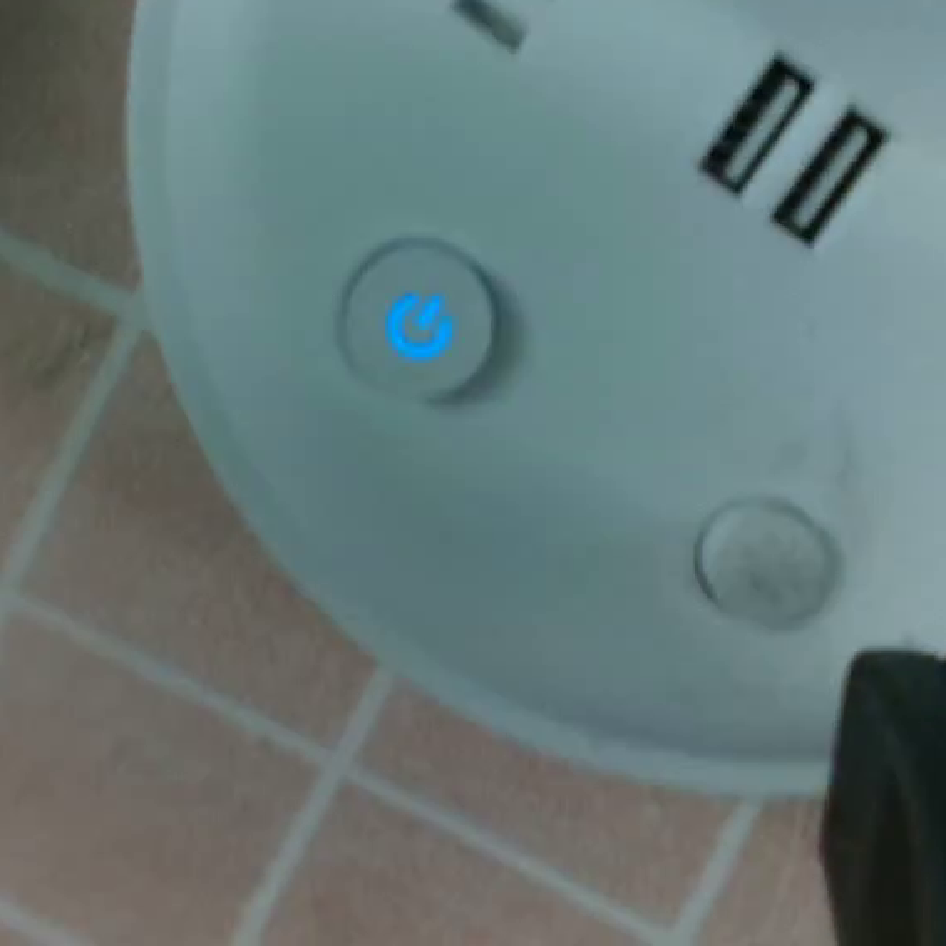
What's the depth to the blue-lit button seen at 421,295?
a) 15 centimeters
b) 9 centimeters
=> a
